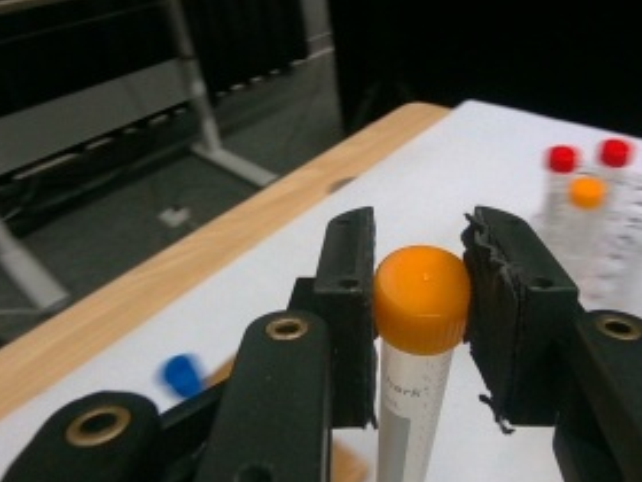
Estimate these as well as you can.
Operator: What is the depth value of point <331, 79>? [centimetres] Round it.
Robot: 251cm.
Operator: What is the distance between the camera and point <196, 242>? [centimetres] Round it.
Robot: It's roughly 54cm from the lens.
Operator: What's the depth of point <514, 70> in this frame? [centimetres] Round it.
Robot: 114cm, roughly.
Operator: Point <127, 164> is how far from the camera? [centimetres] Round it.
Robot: It's 202cm away.
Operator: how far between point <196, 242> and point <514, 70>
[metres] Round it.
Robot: Somewhere around 0.94m.
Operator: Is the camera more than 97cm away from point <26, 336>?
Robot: no
